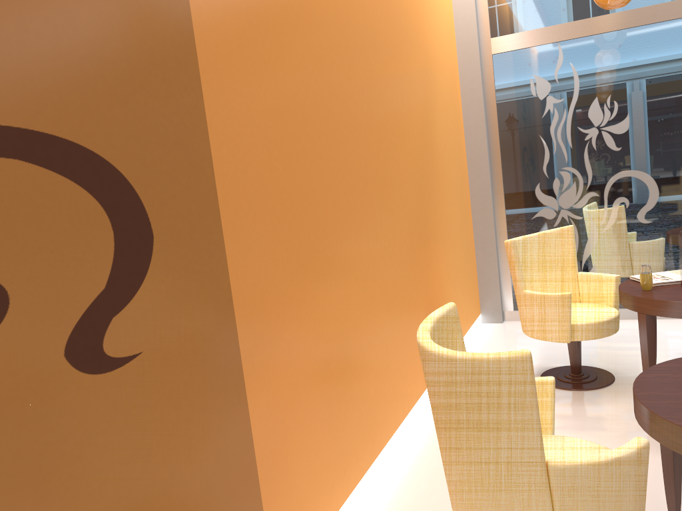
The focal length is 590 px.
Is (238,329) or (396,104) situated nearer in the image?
(238,329)

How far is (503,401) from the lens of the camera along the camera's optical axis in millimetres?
1655

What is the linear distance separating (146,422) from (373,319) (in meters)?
1.70

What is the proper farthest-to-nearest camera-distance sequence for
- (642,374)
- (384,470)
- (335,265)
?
(384,470), (335,265), (642,374)

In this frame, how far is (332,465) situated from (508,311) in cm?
355

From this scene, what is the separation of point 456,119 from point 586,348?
2225mm

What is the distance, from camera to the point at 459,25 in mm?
5367

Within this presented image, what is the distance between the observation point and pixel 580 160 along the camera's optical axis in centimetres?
523

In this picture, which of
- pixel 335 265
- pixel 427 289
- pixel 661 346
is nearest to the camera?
pixel 335 265

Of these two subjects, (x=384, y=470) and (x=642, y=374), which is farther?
(x=384, y=470)

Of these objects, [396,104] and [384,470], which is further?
[396,104]

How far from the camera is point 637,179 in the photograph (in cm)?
508

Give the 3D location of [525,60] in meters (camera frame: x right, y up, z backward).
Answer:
(1.65, 1.74, -5.28)

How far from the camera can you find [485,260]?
5.62 metres

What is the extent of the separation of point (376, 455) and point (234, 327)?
4.74 feet

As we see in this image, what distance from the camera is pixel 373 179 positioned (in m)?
3.23

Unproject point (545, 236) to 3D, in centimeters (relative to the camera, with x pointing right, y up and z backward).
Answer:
(149, 14, -429)

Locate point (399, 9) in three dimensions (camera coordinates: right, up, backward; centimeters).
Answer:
(39, 161, -387)

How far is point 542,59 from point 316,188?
3.55 m

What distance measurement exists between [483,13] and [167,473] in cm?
497

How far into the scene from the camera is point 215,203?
74.9 inches

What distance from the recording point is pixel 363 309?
3.00 m

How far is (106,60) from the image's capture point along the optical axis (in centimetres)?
151
